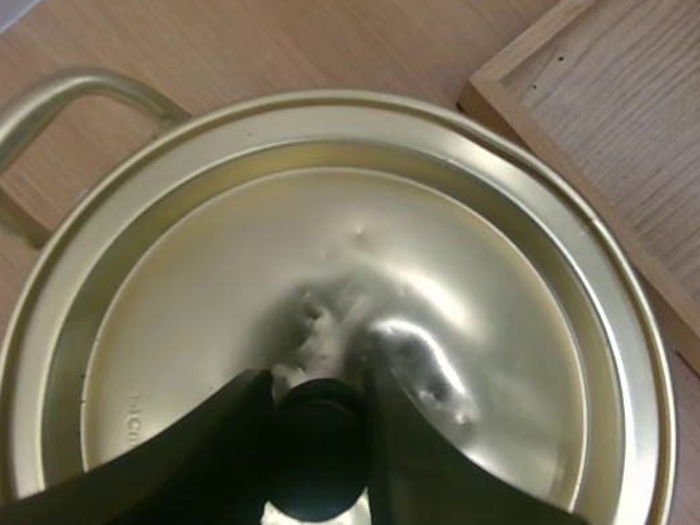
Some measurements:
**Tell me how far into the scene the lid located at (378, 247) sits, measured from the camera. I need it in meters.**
0.14 meters.

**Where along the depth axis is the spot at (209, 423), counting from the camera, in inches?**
4 inches.

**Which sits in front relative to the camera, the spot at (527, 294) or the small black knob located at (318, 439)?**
The small black knob located at (318, 439).

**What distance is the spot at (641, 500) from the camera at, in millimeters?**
126 millimeters.

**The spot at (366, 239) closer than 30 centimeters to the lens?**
Yep.

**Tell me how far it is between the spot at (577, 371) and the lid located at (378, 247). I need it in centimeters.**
6 centimeters.

